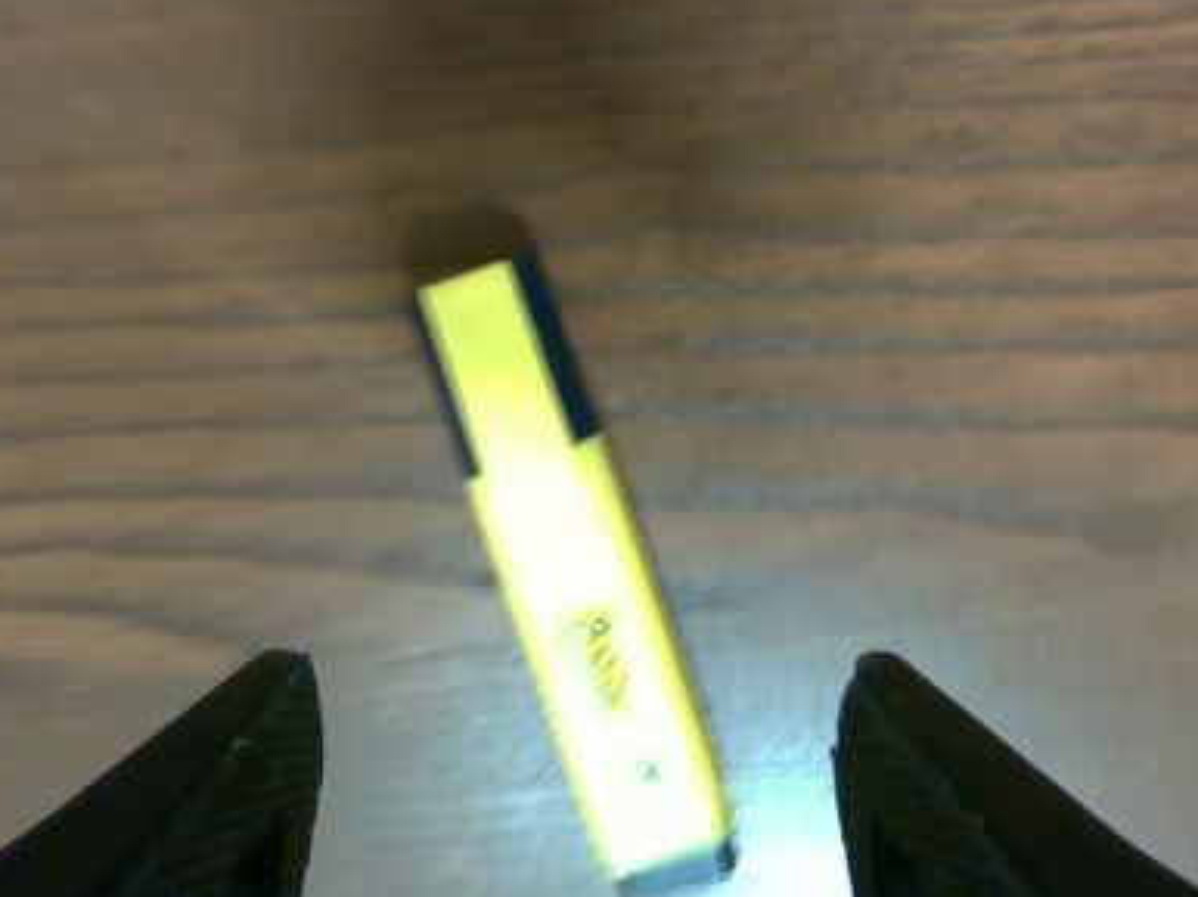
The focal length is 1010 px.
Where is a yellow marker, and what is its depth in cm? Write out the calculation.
Location: (544, 488)
Edges: (506, 604), (644, 554)
Size in pixels = √((644 - 506)² + (604 - 554)²) = 147 px
True size ≈ 2.5 cm
Distance = focal length · true size / size in pixels = 1010 · 2.5 / 147 = 17.2 cm
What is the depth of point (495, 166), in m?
0.180
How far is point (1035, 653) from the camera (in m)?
0.183
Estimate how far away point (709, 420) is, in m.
0.182
